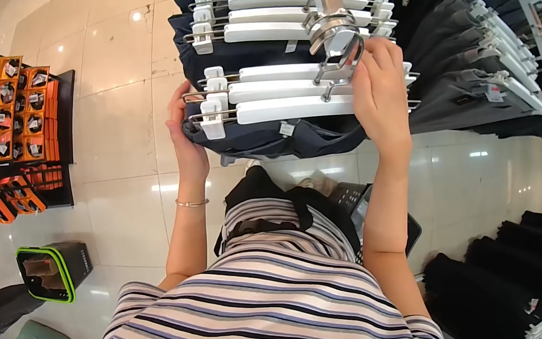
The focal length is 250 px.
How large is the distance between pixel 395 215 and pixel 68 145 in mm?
2028

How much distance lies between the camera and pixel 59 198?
4.391 ft

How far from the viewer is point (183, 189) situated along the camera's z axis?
34.8cm

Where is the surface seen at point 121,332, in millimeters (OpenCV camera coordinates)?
(-132, 147, 161)

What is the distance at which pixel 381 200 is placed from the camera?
0.315 meters

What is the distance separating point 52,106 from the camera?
130.7 centimetres

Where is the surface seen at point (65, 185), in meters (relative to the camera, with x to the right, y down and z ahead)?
(-1.498, 0.110, 1.380)

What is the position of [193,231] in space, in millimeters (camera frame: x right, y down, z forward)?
(-123, 99, 377)

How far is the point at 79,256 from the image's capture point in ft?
4.324

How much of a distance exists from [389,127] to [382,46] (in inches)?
3.75

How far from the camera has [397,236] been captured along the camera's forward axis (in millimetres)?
322

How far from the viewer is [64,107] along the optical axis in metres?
1.416

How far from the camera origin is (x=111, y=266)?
4.758 feet

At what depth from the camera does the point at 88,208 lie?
141.9 cm

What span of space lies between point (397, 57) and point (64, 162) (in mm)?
2034
